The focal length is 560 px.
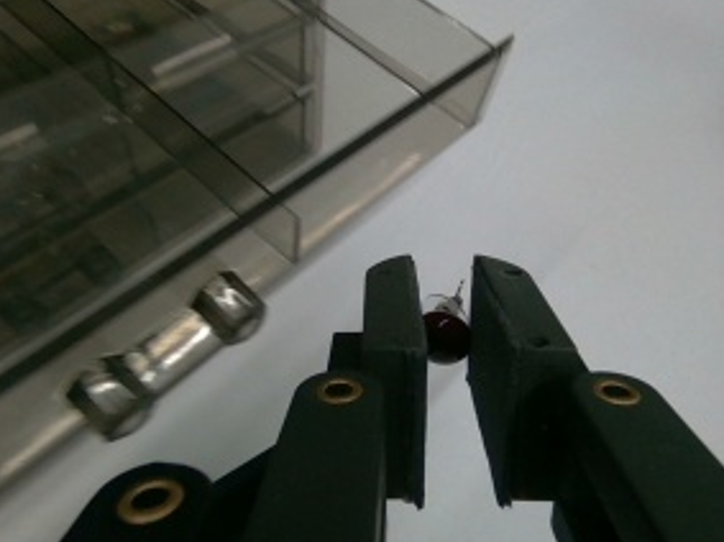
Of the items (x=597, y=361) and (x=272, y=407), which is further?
(x=597, y=361)

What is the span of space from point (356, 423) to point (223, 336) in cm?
4.6

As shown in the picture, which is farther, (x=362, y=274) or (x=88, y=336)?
(x=362, y=274)

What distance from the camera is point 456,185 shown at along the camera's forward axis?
0.251m

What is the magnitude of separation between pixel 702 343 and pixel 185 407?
0.198 m

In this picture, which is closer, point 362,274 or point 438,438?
point 438,438

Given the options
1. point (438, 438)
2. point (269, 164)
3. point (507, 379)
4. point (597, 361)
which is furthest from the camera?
point (269, 164)

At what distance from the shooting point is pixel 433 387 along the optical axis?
19.5 centimetres

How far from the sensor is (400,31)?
16.5cm

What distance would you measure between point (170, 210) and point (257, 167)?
4.2 cm

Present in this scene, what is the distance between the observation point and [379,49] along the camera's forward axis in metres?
0.176

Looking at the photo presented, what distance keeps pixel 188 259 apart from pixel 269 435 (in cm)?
10.0

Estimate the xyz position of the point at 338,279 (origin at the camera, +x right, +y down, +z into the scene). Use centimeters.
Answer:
(-0.9, 0.4, 21.7)

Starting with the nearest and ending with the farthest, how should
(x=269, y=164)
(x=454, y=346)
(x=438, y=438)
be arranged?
1. (x=454, y=346)
2. (x=438, y=438)
3. (x=269, y=164)

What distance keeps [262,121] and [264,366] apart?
0.302 feet

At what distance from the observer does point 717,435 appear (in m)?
0.194

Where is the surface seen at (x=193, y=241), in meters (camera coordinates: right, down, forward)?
(-0.065, -0.011, 0.219)

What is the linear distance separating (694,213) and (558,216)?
71 mm

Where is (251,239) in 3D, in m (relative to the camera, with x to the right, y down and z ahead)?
(-0.021, -0.006, 0.107)

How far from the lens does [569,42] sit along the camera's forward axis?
33.0 centimetres

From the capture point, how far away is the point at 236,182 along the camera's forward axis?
4.89 inches

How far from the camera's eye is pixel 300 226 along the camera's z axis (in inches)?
4.79

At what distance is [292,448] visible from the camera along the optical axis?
0.200 feet
